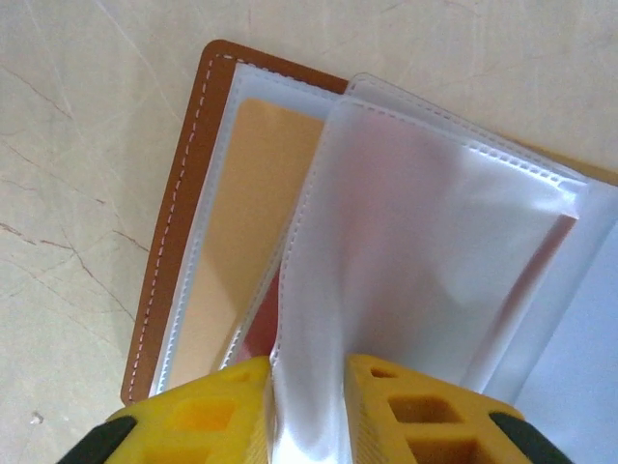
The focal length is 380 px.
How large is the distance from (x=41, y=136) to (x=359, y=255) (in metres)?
0.092

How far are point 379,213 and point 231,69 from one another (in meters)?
0.050

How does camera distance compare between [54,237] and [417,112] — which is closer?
[417,112]

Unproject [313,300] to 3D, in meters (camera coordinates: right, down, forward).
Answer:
(0.002, 0.017, 0.094)

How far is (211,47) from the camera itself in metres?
0.091

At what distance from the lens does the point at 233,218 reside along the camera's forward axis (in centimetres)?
9.9

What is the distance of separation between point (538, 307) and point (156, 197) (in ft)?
0.330

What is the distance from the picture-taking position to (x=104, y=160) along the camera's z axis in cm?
10.1

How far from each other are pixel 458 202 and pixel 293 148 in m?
0.041

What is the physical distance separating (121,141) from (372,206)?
0.068 m

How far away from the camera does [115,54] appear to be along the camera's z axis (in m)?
0.095

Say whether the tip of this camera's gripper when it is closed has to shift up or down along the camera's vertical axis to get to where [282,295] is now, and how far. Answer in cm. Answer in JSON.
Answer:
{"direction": "up", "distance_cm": 2.0}

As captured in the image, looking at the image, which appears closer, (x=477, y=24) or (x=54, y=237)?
(x=477, y=24)

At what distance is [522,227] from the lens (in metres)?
0.087

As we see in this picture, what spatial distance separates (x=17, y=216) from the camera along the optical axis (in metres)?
0.109

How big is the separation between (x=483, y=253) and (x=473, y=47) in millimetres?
47

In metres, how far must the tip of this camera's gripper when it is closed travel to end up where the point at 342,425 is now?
0.019

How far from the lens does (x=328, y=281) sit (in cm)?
9.4

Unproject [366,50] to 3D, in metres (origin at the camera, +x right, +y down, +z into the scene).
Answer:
(0.014, -0.042, 0.086)

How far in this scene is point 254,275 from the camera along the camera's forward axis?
0.101 m

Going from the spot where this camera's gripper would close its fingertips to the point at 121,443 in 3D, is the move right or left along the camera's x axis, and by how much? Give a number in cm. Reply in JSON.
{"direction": "left", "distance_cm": 2.9}

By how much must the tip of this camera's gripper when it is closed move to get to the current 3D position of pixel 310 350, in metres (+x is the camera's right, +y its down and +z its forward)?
(0.000, -0.006, 0.003)

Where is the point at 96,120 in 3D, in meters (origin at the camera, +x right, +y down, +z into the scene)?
(-0.055, -0.030, 0.100)

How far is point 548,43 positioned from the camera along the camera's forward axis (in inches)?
3.18
